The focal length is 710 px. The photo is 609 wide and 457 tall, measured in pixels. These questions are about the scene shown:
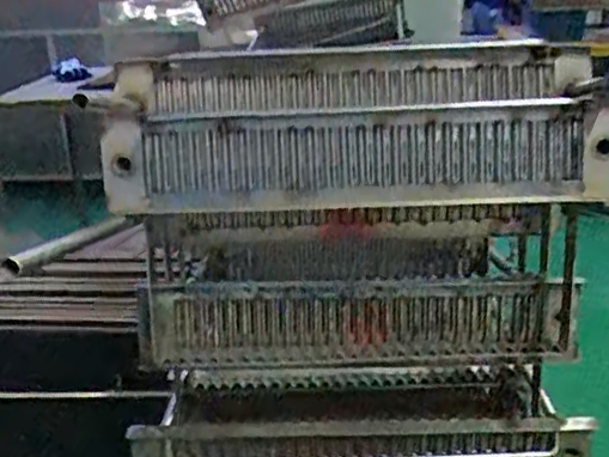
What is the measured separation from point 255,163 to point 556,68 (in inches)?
11.75

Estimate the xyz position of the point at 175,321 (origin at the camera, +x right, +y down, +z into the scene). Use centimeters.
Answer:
(-12.2, 8.8, 67.0)

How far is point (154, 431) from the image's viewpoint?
63.4cm

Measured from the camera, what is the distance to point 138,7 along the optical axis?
273.8 cm

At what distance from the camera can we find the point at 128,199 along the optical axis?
589 millimetres

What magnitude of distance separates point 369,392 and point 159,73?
0.407 meters

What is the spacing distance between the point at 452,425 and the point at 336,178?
0.243 meters

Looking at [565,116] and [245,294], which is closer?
[565,116]

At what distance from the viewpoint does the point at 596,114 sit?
1.911 feet

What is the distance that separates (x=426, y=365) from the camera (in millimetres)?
763

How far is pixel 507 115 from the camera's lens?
567mm

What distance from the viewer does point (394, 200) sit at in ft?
1.880

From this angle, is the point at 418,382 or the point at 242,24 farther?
the point at 242,24

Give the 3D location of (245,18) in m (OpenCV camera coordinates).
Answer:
(-0.148, -0.532, 1.795)

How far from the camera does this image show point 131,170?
1.904 ft

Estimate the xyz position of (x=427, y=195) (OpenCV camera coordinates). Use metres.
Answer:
(0.100, -0.027, 0.569)

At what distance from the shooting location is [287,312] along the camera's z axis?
686mm

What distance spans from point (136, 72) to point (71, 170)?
2.366 m

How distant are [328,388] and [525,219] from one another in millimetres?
281

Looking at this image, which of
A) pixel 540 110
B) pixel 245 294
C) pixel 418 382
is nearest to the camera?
pixel 540 110

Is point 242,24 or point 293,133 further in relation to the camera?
point 242,24

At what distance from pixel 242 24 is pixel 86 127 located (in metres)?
1.074

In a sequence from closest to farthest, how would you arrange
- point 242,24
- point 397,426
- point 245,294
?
point 397,426
point 245,294
point 242,24
